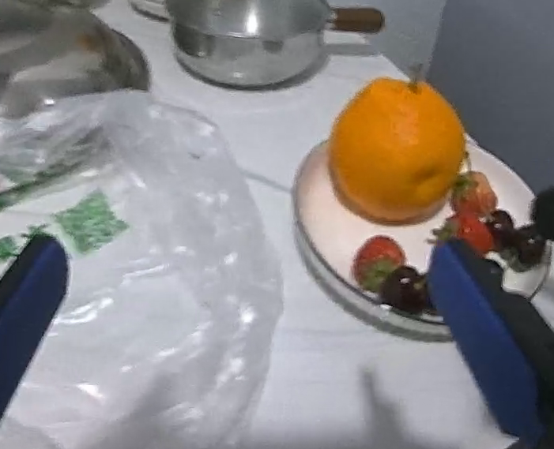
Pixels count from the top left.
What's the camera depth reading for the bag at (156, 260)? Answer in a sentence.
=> In this image, the depth of the bag at (156, 260) is roughly 0.299 meters.
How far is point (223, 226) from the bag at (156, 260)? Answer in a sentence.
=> Going straight from point (223, 226) to the bag at (156, 260) covers 0.061 meters.
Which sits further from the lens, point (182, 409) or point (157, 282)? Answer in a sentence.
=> Given point (157, 282) and point (182, 409), the farther one from the lens is point (157, 282).
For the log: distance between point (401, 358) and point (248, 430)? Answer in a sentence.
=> Taking depth into account, point (401, 358) and point (248, 430) are 0.096 meters apart.
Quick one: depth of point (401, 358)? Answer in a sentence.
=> In camera coordinates, point (401, 358) has a depth of 0.272 meters.
